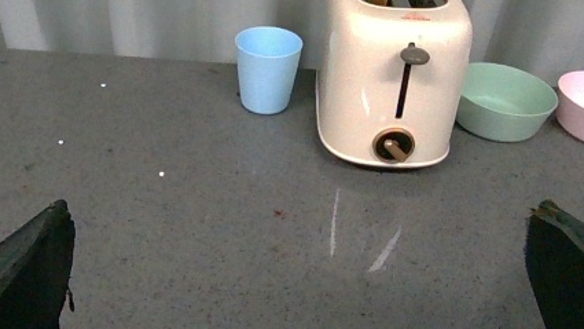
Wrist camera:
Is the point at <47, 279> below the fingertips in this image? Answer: Yes
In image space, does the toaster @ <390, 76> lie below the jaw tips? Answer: No
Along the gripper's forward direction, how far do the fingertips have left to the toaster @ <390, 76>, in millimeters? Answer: Approximately 369 millimeters
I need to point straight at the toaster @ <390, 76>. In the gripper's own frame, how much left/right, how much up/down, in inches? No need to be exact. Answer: 5 inches right; 6 inches down
